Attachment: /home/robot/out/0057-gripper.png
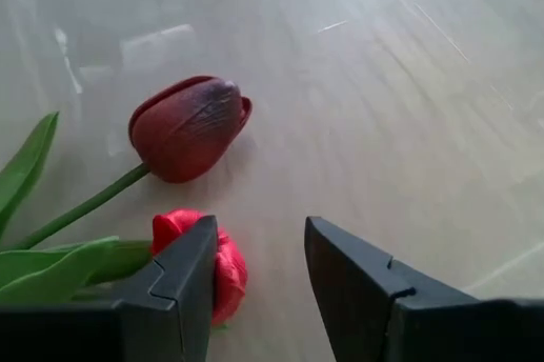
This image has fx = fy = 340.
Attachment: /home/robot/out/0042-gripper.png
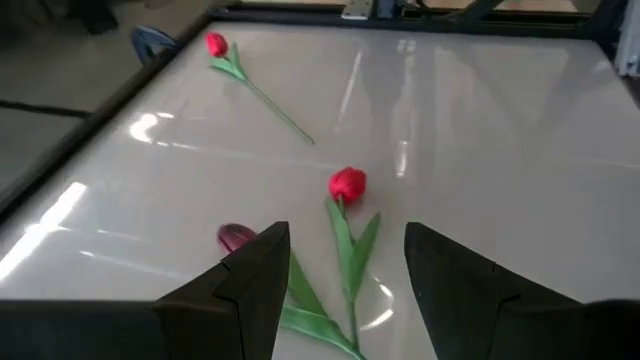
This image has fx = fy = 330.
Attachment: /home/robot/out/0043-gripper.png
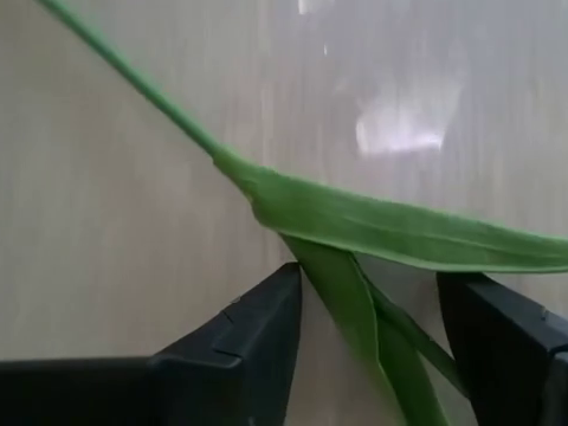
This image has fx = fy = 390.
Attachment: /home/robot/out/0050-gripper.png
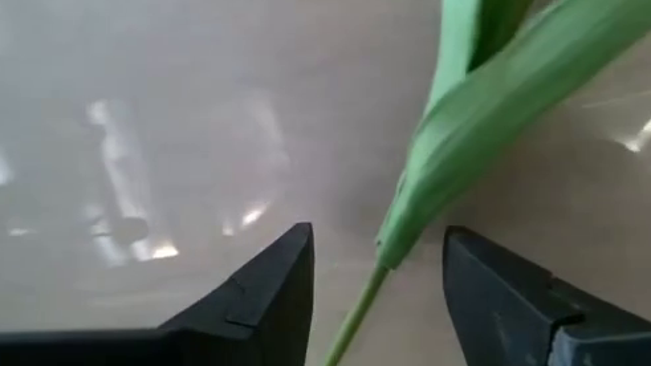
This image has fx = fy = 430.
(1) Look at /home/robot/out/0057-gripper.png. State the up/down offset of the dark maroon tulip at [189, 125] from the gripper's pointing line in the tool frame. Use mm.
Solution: Up: 31 mm.
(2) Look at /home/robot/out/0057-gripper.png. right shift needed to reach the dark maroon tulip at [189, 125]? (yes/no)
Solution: No.
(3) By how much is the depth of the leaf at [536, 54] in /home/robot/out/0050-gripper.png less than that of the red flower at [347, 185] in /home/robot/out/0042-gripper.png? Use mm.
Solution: 262 mm.
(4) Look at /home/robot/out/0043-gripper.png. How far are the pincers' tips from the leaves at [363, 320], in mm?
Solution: 16 mm.
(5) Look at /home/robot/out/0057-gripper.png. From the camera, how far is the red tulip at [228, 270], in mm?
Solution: 92 mm.
